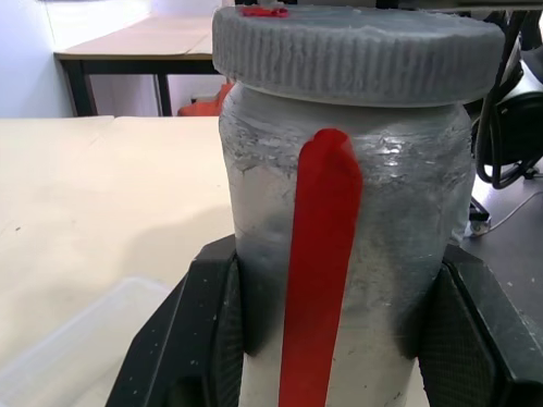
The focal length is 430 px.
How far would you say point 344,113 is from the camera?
6.3 centimetres

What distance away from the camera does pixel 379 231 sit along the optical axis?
6.6 cm

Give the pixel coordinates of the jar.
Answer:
(347, 243)

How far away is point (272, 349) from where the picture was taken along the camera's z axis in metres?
0.081

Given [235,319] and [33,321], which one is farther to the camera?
[33,321]

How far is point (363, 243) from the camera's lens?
67mm

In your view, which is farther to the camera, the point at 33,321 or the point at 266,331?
the point at 33,321

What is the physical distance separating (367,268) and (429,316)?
2.3cm

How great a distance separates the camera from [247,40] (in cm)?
6.5

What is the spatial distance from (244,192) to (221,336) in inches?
0.94

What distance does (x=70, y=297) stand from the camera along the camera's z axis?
0.321 metres

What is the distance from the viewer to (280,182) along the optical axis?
0.067m

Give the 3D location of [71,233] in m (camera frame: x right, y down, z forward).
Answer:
(-0.184, 0.028, 0.404)

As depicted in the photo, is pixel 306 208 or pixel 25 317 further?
pixel 25 317

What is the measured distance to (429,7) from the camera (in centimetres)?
8.9

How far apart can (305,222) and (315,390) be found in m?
0.036

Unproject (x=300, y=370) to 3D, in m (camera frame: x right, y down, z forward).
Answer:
(0.005, 0.031, 0.079)

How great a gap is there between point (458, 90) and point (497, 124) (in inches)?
10.55
